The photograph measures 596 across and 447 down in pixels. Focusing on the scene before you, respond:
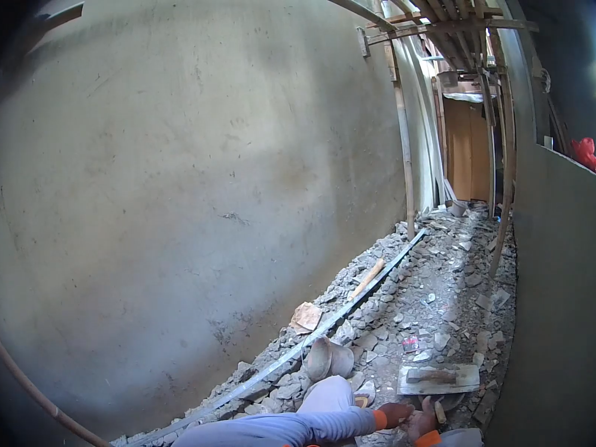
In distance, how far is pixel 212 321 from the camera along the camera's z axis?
3.061ft

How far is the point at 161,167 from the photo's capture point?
72.2cm

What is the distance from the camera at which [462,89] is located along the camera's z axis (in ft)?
8.34

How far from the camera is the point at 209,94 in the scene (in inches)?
30.99

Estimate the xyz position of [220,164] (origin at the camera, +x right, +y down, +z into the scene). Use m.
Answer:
(-0.321, -0.242, 0.884)

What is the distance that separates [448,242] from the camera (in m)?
1.74

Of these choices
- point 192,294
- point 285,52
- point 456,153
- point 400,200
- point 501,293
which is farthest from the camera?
point 456,153

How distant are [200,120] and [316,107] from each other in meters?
0.68

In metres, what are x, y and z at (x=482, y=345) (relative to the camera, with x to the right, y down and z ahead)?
(1.073, 0.720, 0.869)

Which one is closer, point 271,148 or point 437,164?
point 271,148

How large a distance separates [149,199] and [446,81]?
2.91 meters

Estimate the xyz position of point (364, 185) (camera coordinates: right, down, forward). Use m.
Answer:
(0.483, -0.281, 1.619)

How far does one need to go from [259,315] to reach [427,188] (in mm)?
2676

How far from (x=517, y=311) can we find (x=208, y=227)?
196.9 centimetres

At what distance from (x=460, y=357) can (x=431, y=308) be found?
16.17 inches

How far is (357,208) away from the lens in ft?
5.28

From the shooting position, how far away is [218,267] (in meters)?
0.95

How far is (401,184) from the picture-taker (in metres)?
1.97

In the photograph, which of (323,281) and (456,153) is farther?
(456,153)

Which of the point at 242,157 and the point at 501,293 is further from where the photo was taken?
the point at 501,293

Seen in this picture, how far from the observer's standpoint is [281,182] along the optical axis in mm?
1102

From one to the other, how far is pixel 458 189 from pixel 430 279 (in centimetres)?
289.2

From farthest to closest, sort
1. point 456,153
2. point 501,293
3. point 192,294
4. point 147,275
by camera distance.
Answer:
point 456,153, point 501,293, point 192,294, point 147,275
